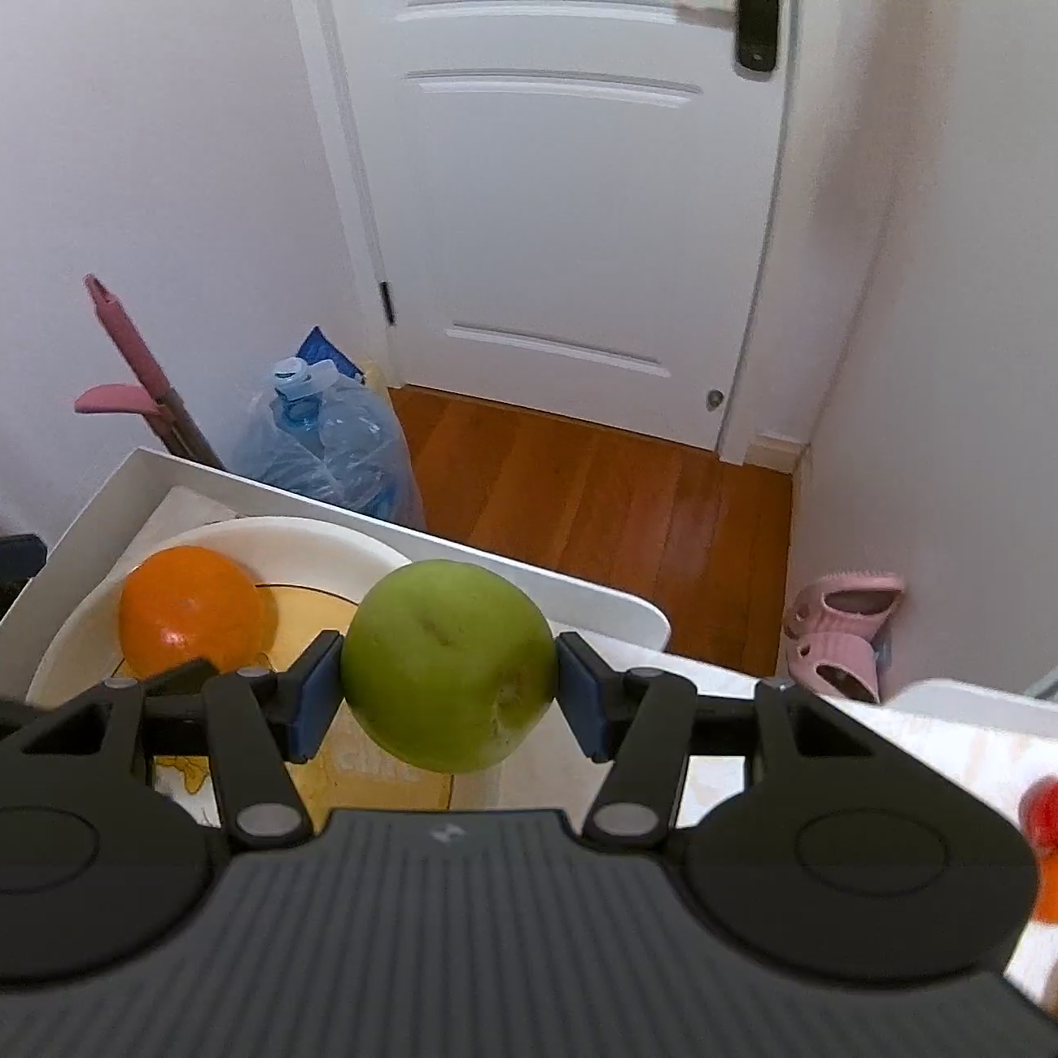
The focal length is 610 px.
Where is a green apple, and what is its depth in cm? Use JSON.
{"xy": [448, 655], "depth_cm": 11.4}
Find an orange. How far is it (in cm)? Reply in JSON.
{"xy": [190, 604], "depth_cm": 21.0}
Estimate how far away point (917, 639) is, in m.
0.45
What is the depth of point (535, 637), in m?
0.12
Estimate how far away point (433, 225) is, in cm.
110.6
